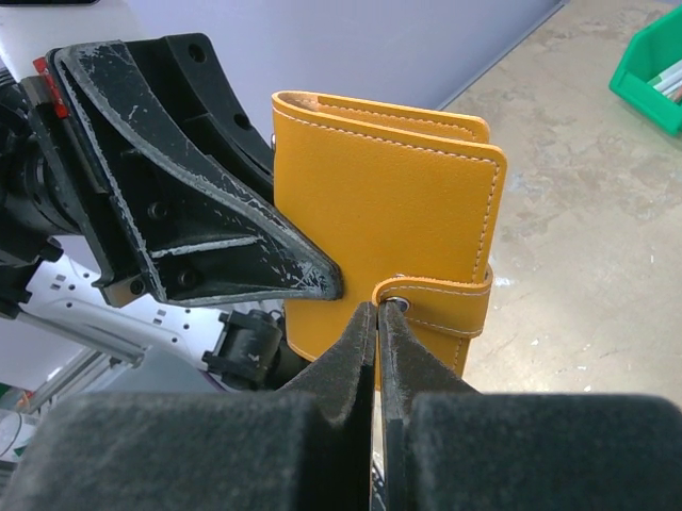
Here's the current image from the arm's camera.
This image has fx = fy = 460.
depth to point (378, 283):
15cm
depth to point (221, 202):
17cm
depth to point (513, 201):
59cm
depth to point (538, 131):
63cm
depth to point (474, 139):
14cm
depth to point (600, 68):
62cm
